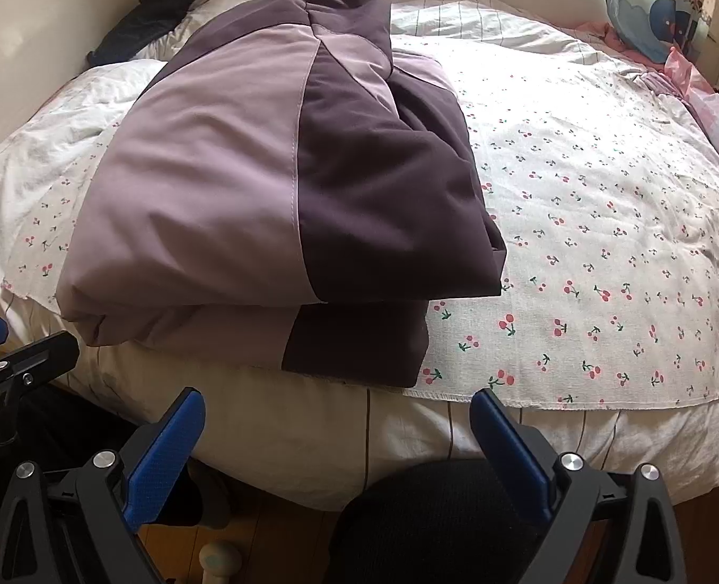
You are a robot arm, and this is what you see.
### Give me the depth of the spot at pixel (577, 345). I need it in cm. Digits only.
19.9

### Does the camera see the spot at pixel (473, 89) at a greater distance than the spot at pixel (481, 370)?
Yes.

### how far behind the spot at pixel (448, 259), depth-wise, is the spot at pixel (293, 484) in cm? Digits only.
8.2

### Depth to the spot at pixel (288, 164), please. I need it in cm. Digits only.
13.4

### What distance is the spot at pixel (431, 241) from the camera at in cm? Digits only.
12.0

